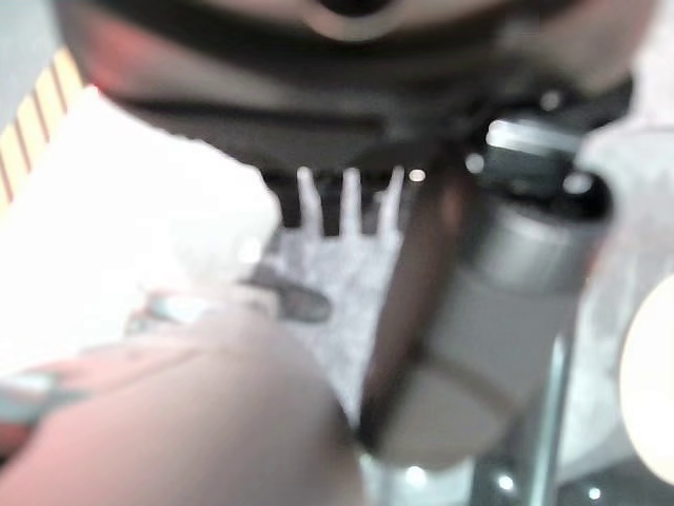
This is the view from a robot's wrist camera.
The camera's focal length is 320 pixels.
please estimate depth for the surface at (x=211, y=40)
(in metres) Approximately 0.039 metres.
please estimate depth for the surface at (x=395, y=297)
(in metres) Approximately 0.087 metres.
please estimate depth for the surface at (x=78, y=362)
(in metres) Approximately 0.073 metres.
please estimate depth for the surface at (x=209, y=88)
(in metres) Approximately 0.045 metres.
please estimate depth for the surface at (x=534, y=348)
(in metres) Approximately 0.068 metres.
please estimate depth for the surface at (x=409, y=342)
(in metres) Approximately 0.076 metres.
